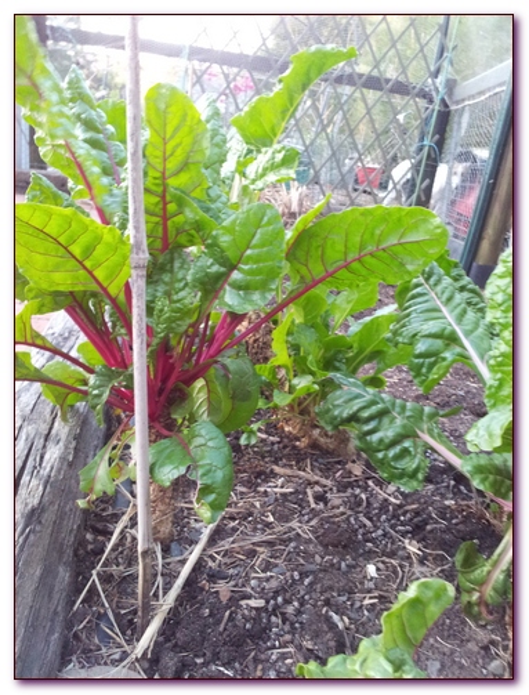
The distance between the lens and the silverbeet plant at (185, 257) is 1.013m.
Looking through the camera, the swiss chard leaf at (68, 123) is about 0.977m away.
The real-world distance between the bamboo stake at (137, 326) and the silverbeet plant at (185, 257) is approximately 0.184m.
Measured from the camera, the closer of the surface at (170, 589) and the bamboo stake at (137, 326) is the bamboo stake at (137, 326).
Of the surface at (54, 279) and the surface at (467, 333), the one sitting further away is the surface at (467, 333).
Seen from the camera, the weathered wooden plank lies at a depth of 1.064m.
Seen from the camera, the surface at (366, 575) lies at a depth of 1.132m.
